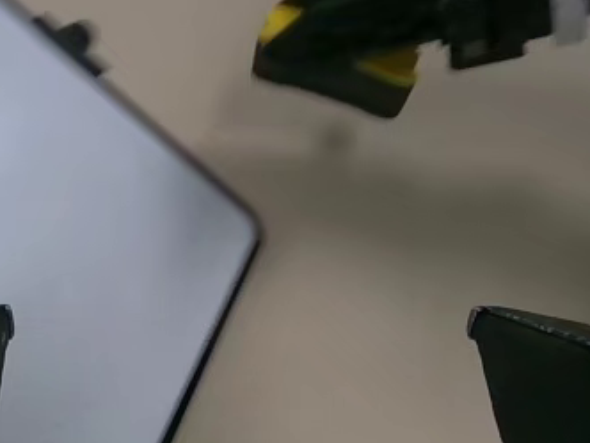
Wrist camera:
Compare the depth of pixel (178,248) and pixel (6,338). Which is farther?
=> Pixel (178,248).
Depth of the eraser at (374,63) from the viewer? Round it.
=> ~28 cm.
Taking depth into account, what's the distance between the eraser at (374,63) and pixel (249,296)? Round it.
=> ~10 cm.
how far apart pixel (571,4) and pixel (539,8)
Round it.
=> ~1 cm.
Depth to pixel (311,57), please. Round it.
=> ~28 cm.
Tell me the distance between pixel (6,338) and pixel (178,248). Round it.
=> ~16 cm.
Can you tell how far pixel (539,8) is from the camera? Round it.
=> ~25 cm.
